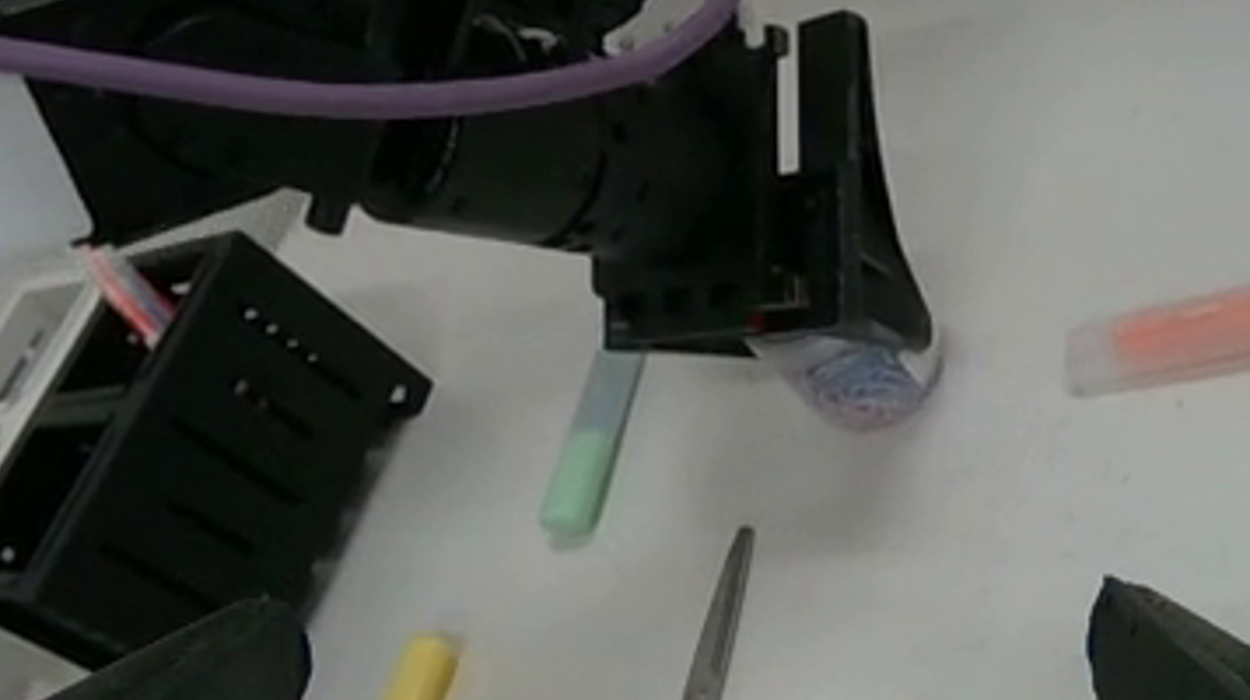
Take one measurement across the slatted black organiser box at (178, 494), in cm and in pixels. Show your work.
True size: about 20.5 cm
Opposite edges: (78, 663), (304, 285)
Size in pixels = sqrt((304 - 78)^2 + (663 - 285)^2) = 440 px
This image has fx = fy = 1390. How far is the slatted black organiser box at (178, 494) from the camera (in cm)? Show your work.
Distance from the camera = focal length * true size / size in pixels = 1390 * 20.5 / 440 = 64.8 cm
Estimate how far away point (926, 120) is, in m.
0.602
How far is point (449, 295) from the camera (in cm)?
74.9
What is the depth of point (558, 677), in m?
0.545
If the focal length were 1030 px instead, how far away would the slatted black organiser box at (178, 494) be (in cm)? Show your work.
Distance from the camera = focal length * true size / size in pixels = 1030 * 20.5 / 440 = 48.0 cm
